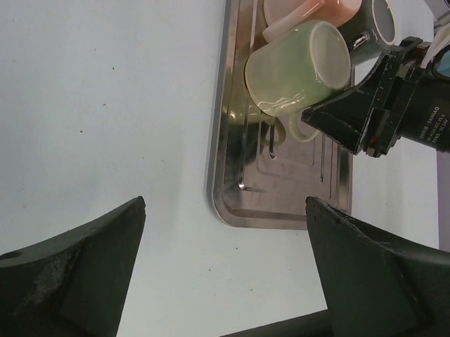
| end effector proximity winner the handle @ column 282, row 26 vs the tray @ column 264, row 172 | The tray. |
| the mug @ column 300, row 69 offset left or right of the gripper | Right by 8 cm. |
